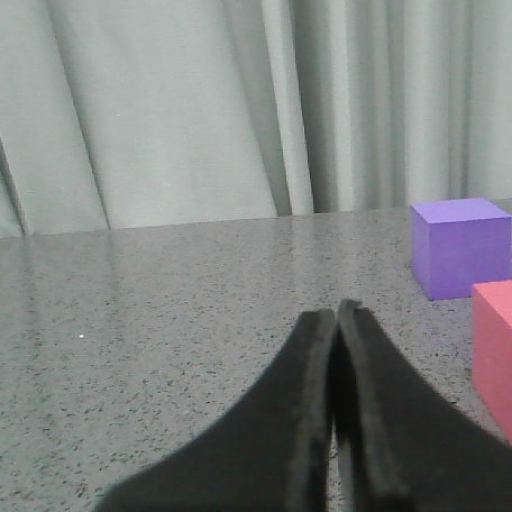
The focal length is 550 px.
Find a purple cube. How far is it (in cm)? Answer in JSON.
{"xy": [460, 236], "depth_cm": 39.6}
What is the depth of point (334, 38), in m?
0.62
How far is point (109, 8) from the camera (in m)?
0.60
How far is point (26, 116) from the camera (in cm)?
60.9
